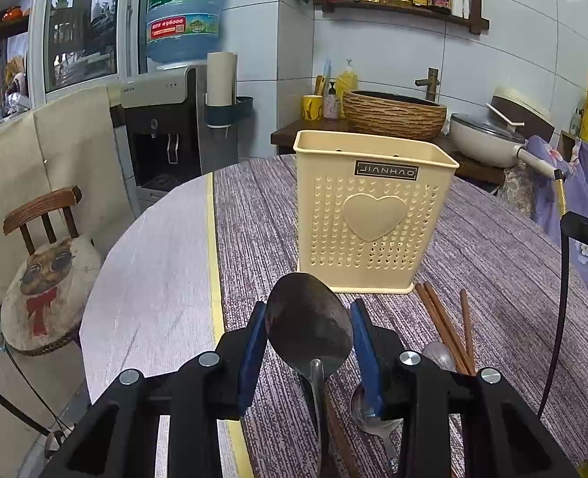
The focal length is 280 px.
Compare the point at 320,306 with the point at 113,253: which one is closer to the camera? The point at 320,306
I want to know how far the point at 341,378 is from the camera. 8.1 in
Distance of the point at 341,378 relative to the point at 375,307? 3.6 in
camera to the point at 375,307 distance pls 10.6 in
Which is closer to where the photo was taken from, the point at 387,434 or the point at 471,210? The point at 387,434
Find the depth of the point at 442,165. 7.6 in
